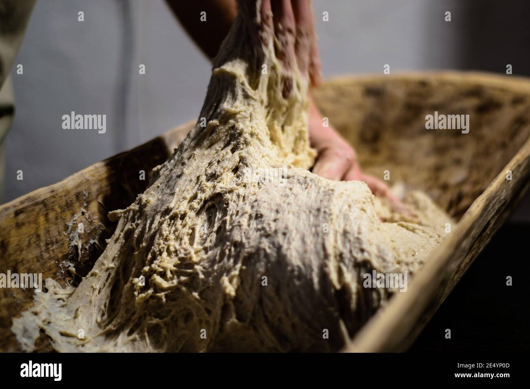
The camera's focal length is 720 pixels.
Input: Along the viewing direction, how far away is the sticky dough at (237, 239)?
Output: Close to 31.1 in.
